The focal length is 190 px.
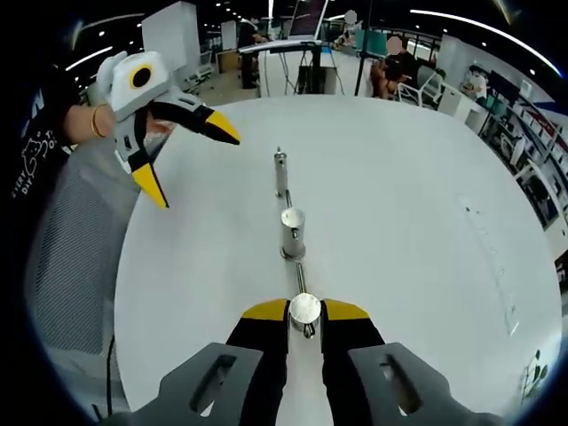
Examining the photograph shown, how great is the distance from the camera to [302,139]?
1.068 ft

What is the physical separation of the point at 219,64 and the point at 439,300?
5.409 m

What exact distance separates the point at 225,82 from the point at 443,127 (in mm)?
4326

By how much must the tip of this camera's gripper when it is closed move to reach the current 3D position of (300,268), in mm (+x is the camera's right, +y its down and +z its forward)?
(1, -9, 62)

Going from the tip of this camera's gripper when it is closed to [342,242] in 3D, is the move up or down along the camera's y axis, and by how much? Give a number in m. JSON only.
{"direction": "up", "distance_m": 0.033}

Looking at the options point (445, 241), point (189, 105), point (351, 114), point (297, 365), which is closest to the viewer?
point (297, 365)

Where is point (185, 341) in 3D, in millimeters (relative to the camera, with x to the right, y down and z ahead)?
(-113, 127, 137)

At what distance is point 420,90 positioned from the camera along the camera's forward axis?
1.467 m

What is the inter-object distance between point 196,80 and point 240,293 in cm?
429.9

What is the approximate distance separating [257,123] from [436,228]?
0.386 metres

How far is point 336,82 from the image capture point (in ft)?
5.410

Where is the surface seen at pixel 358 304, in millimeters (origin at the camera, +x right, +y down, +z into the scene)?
(62, 88, 166)

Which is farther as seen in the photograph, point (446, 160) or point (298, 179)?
point (446, 160)

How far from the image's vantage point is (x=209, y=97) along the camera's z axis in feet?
8.534

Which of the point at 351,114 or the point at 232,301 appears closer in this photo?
the point at 232,301

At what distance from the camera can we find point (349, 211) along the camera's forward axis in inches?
9.12

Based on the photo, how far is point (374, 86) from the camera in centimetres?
164.0

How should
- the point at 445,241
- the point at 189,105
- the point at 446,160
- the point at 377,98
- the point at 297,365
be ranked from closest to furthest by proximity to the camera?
the point at 297,365, the point at 189,105, the point at 445,241, the point at 446,160, the point at 377,98

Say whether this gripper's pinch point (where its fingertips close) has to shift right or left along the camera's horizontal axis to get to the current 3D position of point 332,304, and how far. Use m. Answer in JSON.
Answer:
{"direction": "right", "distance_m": 0.018}

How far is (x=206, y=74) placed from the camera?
110.09 inches

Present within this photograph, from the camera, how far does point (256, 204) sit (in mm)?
237

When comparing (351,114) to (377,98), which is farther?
(377,98)

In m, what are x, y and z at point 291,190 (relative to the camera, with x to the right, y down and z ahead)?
(-0.006, -0.036, 0.251)

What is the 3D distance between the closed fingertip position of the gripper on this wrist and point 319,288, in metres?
0.056

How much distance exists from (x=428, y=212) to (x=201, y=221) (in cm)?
32.1

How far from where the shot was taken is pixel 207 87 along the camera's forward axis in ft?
9.999

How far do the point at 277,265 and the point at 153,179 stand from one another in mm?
148
